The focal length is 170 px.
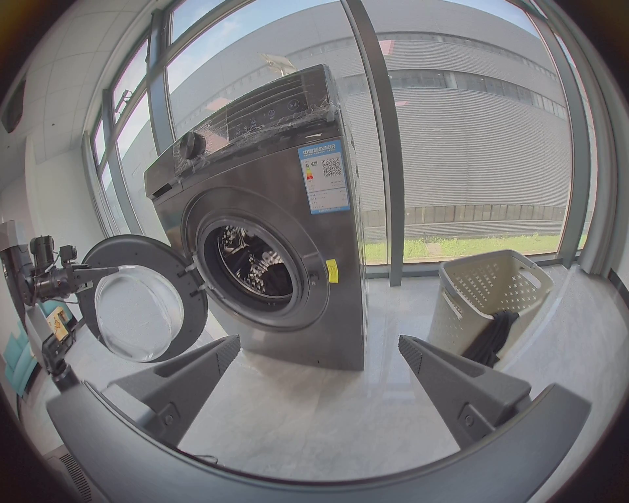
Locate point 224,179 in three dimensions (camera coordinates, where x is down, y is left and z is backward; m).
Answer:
(-0.143, 0.179, -0.299)

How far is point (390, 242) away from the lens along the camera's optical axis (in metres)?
0.829

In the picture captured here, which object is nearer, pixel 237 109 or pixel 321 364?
pixel 237 109

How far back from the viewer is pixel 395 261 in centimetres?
84.8

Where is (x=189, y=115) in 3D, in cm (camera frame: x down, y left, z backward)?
(-101.1, 93.6, -86.7)

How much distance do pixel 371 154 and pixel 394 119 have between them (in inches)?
8.57

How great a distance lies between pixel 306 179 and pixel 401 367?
700mm

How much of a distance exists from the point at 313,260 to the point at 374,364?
527 millimetres

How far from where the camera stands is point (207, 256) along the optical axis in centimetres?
46.2

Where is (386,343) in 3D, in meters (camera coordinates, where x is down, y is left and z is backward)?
(0.388, -0.301, -0.631)

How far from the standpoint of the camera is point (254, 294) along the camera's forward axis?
569 millimetres

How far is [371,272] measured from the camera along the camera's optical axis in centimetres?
101.5

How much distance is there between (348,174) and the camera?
247 millimetres

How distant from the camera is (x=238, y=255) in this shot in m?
0.579

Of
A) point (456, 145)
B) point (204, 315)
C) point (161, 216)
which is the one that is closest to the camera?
point (161, 216)

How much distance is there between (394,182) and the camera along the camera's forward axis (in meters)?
0.666

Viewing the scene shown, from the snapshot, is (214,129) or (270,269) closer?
(214,129)

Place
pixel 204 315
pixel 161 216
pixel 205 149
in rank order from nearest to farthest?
pixel 205 149 < pixel 161 216 < pixel 204 315

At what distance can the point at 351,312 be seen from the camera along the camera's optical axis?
387 millimetres

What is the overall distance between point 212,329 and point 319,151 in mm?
1072

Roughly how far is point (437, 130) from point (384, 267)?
805 millimetres

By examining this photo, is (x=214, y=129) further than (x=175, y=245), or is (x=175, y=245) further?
(x=175, y=245)

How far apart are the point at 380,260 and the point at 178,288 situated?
1.008 m
